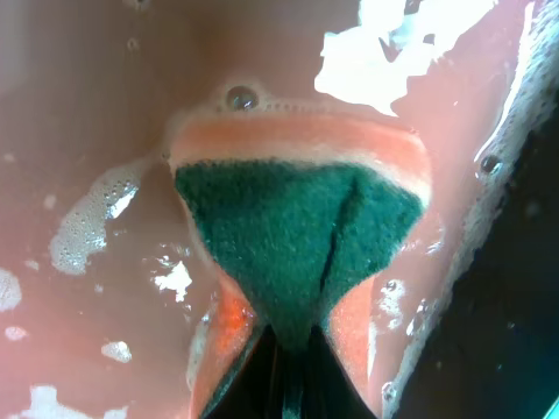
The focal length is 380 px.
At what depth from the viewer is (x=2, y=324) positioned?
0.105m

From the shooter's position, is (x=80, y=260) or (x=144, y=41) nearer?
(x=144, y=41)

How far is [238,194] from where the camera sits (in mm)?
79

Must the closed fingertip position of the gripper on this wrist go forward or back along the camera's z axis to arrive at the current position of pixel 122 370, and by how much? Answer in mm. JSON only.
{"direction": "forward", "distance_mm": 20}

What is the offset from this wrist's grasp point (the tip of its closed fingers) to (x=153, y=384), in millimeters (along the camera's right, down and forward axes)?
(-41, 21, 23)

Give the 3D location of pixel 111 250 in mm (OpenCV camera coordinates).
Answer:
(-43, 11, 98)

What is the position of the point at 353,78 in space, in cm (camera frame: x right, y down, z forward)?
(1.6, -2.8, 8.0)

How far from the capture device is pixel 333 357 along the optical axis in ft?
0.245

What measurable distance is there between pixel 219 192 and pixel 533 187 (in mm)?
72

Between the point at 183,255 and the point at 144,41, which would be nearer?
the point at 144,41

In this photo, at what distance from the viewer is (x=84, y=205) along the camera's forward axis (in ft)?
0.305

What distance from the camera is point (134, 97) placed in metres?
0.083

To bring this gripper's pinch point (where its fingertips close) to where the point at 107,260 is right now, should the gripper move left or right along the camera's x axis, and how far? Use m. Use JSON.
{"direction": "left", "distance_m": 0.046}

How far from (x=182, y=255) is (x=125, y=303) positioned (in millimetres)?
23

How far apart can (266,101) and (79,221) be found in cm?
5.5

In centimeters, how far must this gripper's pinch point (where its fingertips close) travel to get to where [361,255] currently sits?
3.1

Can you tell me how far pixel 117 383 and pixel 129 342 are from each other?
18 mm

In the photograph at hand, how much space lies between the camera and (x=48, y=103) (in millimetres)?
82

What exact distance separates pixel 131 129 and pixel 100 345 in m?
0.065

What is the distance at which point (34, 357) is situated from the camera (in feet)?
0.366

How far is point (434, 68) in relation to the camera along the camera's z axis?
3.24 inches

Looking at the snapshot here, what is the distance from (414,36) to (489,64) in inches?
0.80

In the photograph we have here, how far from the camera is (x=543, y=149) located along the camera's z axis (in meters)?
0.085

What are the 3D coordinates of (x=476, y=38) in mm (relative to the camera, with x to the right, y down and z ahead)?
(43, -37, 81)
